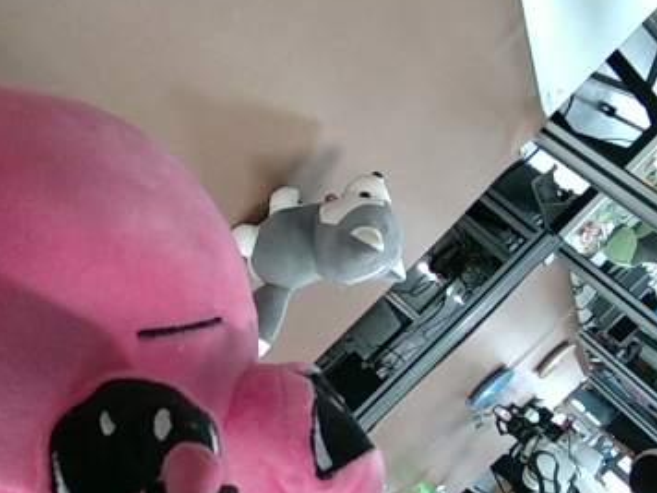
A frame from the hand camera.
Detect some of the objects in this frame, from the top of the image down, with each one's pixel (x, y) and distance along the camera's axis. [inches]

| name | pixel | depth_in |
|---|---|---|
| gray husky plush toy | [353, 237] | 32.6 |
| blue round object | [488, 390] | 95.1 |

